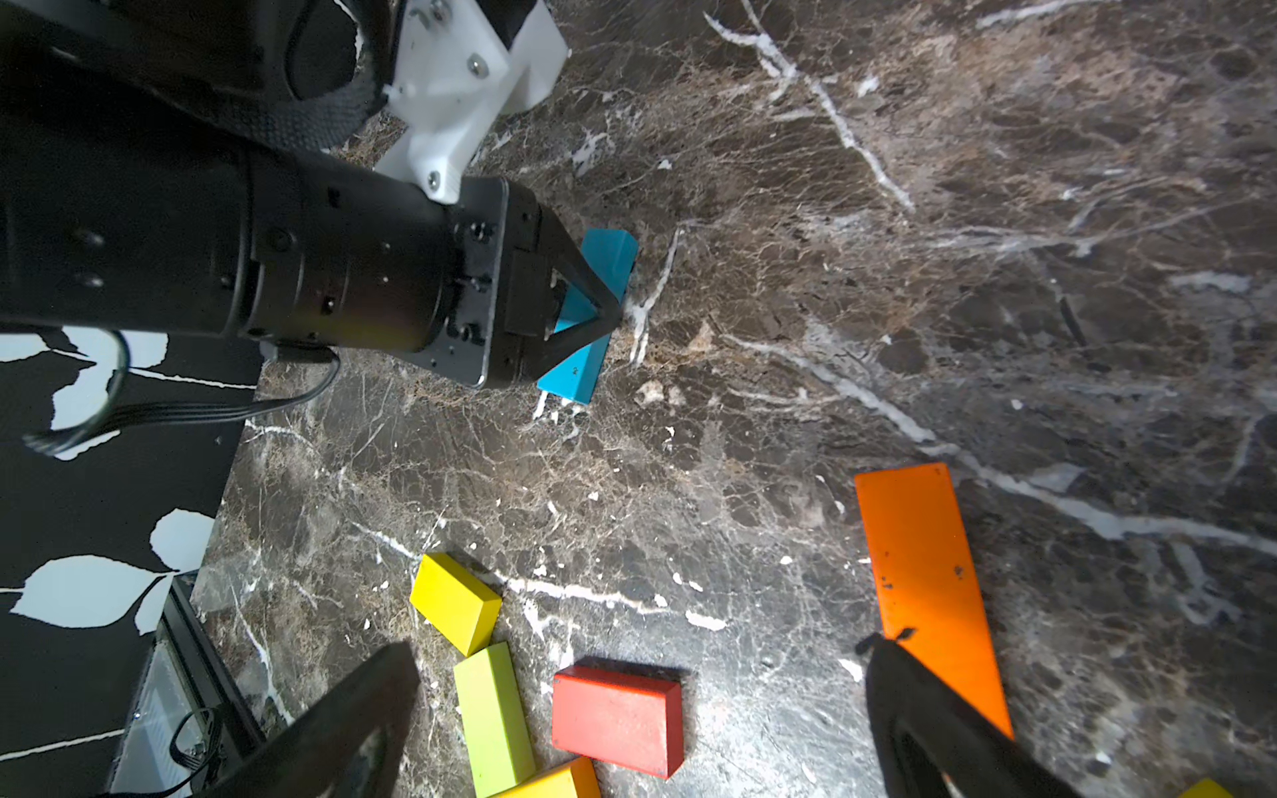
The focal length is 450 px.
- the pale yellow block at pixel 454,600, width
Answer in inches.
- 1.5 inches
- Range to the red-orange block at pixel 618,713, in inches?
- 7.6 inches
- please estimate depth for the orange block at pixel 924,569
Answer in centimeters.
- 14.7 centimeters
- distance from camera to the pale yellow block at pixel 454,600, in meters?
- 0.258 meters
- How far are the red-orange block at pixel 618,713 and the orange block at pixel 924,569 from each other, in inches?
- 5.3 inches
